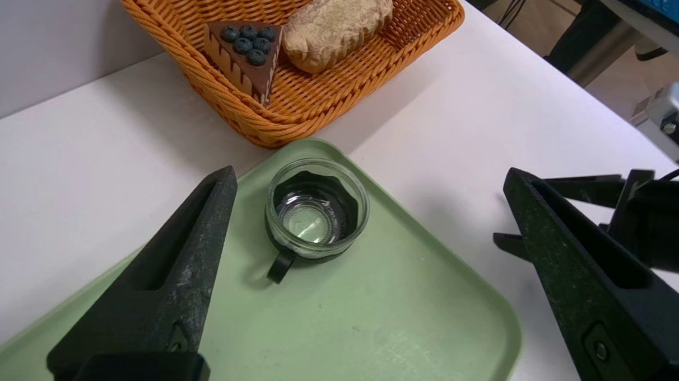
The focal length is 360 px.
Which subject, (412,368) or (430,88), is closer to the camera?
(412,368)

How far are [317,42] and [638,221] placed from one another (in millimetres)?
305

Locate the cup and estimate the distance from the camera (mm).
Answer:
(313, 212), 316 mm

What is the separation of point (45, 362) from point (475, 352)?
0.306 meters

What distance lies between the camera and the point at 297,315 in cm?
27.7

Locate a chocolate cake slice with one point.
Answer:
(245, 55)

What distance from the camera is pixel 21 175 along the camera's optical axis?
27.5 cm

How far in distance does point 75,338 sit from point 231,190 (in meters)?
0.060

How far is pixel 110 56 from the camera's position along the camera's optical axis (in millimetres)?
320

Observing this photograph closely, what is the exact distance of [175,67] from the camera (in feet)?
1.176

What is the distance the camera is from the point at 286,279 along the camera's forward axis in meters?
0.287

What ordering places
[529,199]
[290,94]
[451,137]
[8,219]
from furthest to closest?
[451,137]
[290,94]
[8,219]
[529,199]

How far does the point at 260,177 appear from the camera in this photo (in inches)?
12.71

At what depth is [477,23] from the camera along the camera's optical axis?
541 mm

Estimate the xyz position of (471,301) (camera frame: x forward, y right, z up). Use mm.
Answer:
(318, 117, -98)

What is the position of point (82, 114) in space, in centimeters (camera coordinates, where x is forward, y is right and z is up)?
(30.9, -22.2, 6.5)

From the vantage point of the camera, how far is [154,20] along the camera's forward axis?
0.270 meters

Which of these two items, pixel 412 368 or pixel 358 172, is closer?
pixel 412 368

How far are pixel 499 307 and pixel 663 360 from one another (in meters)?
0.283
